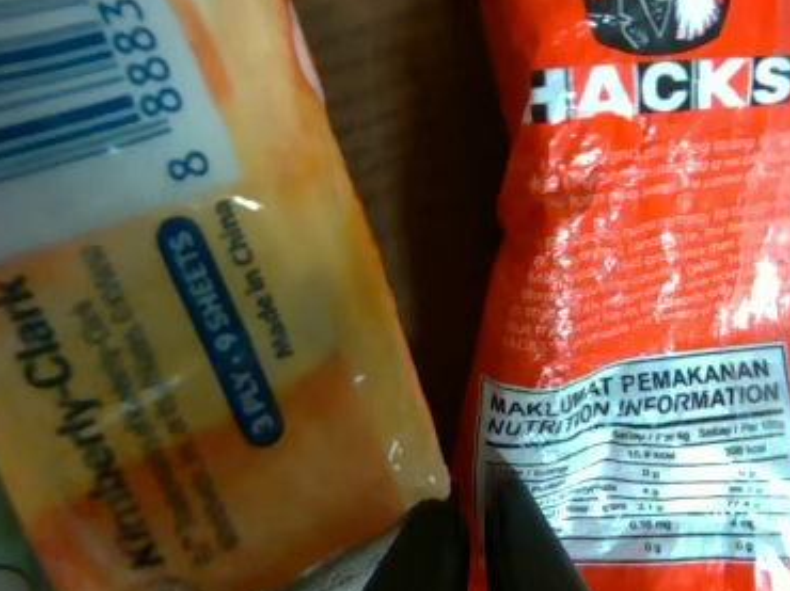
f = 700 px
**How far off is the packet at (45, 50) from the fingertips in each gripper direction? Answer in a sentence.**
The hand-frame displacement from the fingertips to the packet at (45, 50) is 4.3 cm to the left, 6.1 cm up and 0.4 cm forward.

